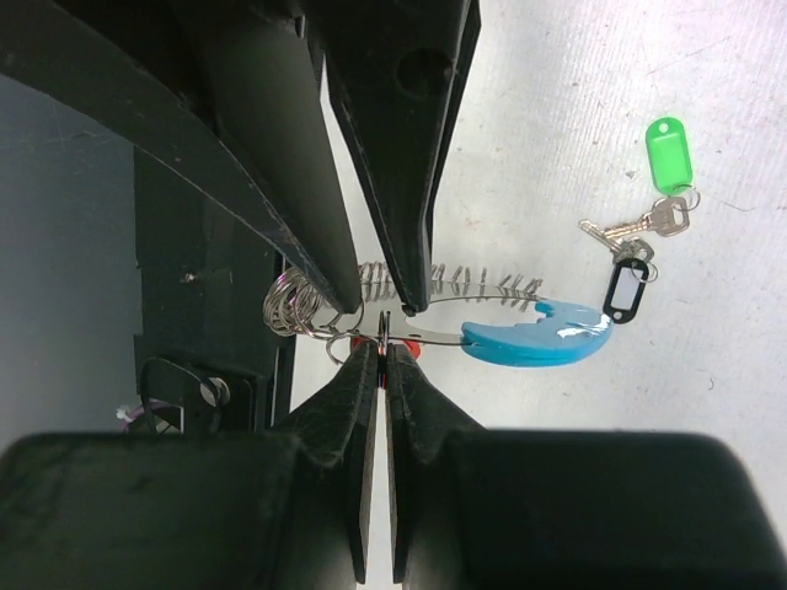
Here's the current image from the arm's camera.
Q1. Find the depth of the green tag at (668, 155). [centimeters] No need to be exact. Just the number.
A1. 31

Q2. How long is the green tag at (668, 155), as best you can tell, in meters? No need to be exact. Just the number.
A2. 0.05

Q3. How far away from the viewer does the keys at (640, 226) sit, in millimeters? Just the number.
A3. 325

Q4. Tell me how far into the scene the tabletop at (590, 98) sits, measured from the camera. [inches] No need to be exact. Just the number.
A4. 12

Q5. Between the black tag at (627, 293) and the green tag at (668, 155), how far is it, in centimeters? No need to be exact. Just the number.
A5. 9

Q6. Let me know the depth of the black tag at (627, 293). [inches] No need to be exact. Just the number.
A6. 13

